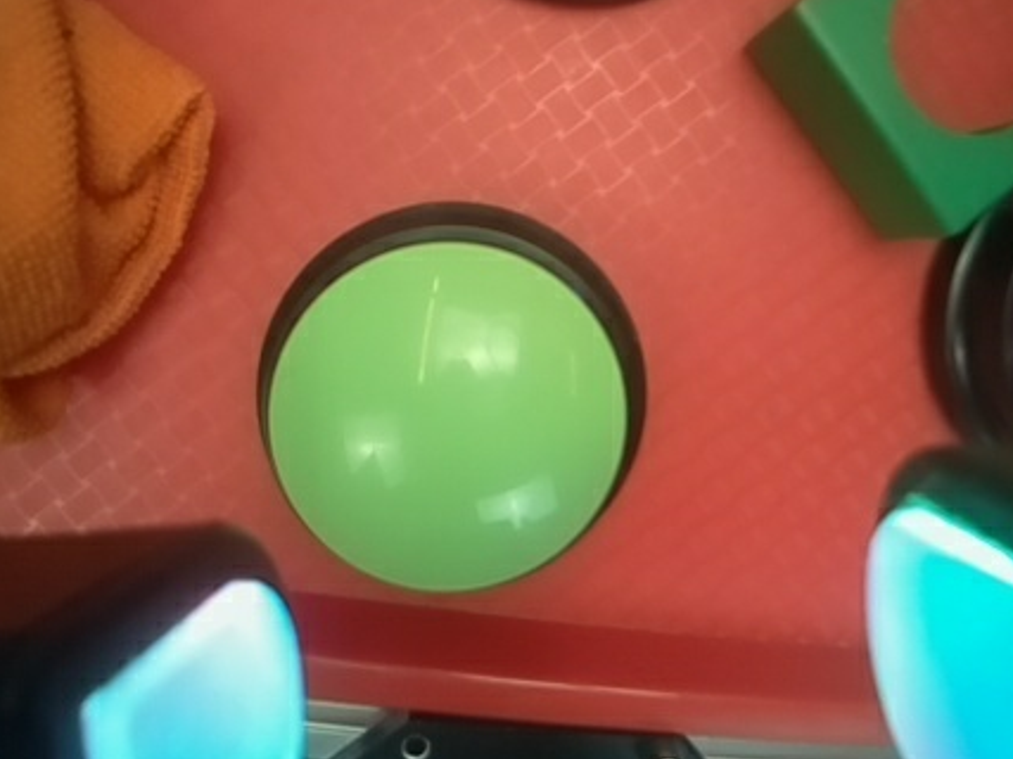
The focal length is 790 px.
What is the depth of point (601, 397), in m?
0.154
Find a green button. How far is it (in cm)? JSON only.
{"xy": [444, 423], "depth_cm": 14.9}
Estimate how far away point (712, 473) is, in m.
0.192
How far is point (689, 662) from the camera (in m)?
0.187
